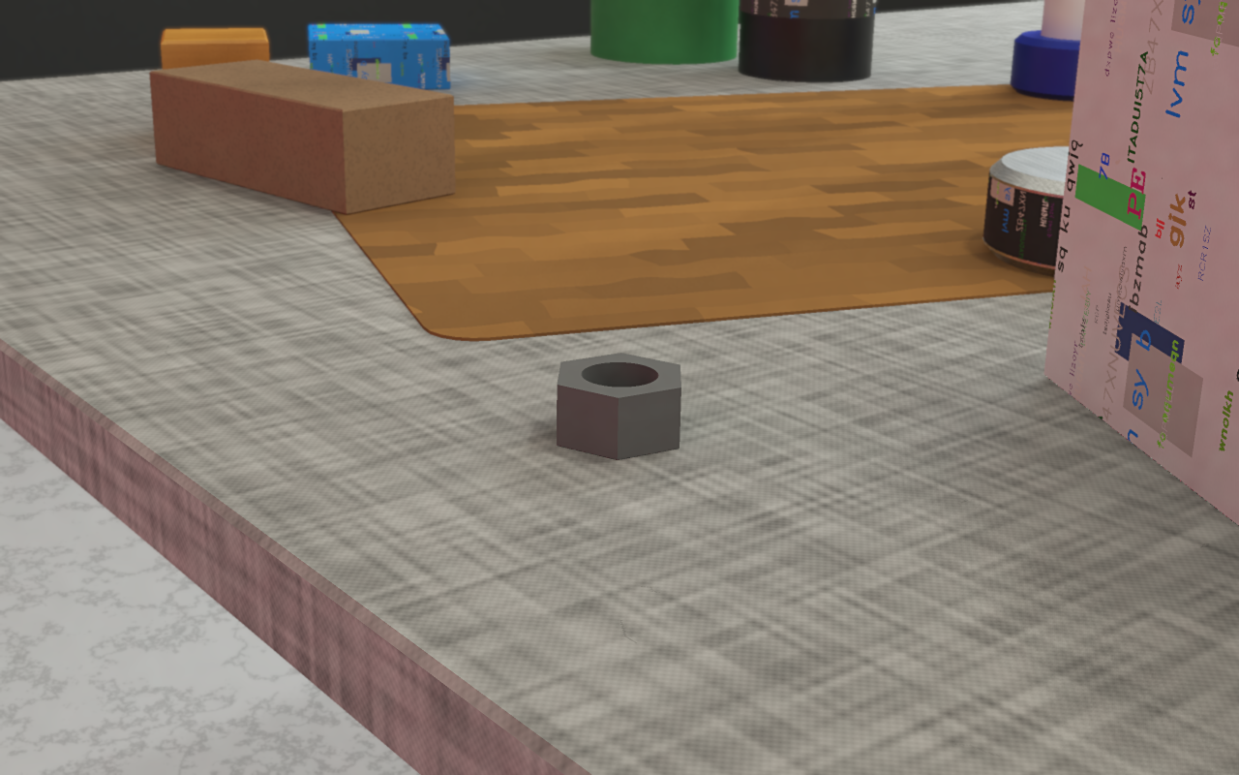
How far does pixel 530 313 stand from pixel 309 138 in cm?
18.1

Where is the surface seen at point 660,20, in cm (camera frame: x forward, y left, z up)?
(108.9, -2.8, 24.7)

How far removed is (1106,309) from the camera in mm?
440

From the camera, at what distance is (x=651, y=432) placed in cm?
41.4

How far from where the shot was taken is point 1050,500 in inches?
15.45

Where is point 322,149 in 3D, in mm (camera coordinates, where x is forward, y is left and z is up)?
(657, 121, 97)

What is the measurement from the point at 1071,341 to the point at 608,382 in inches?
5.34

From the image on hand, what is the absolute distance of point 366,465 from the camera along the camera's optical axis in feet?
1.332

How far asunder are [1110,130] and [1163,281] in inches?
1.95

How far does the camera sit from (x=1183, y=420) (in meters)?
0.401

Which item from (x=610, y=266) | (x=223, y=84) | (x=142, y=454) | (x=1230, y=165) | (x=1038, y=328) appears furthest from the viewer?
(x=223, y=84)

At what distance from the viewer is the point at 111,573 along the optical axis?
2.113m

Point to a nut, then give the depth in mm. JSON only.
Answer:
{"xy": [619, 410], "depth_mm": 407}

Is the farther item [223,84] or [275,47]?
[275,47]

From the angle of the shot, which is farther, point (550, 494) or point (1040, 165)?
point (1040, 165)

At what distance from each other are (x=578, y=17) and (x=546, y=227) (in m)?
3.716

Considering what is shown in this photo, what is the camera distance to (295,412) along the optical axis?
1.448ft

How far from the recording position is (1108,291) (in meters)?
0.438
